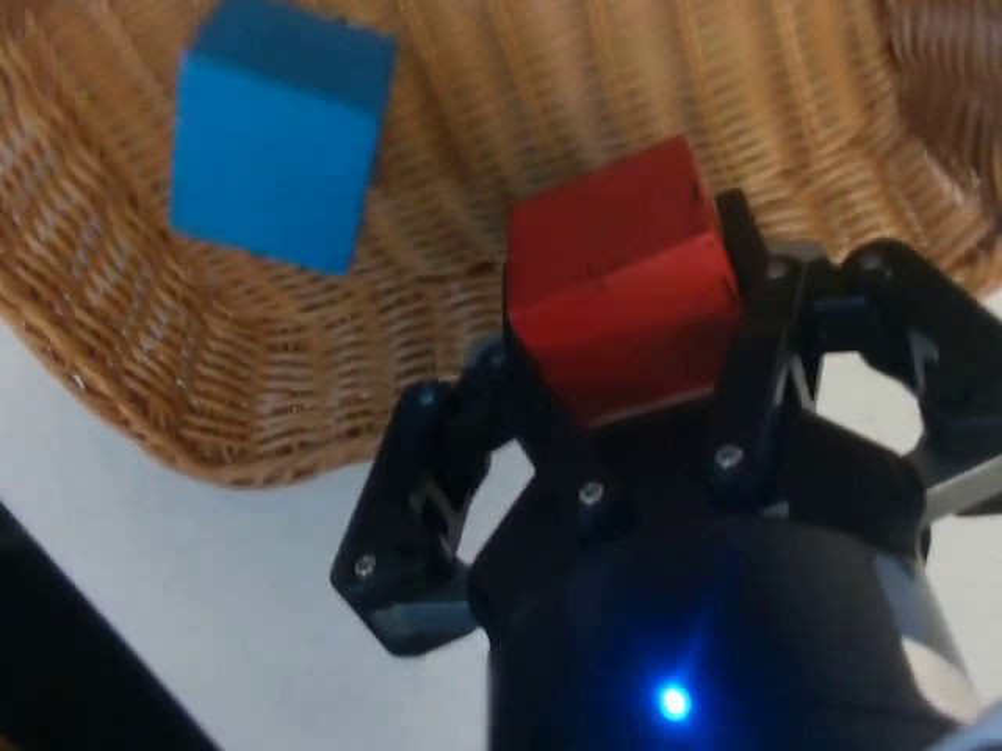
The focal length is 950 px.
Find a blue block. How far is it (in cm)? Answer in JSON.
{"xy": [284, 86], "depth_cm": 23.5}
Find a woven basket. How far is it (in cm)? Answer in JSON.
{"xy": [252, 371], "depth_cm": 34.8}
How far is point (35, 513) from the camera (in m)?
0.447
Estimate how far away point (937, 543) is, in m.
0.438
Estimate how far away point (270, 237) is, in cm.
26.1
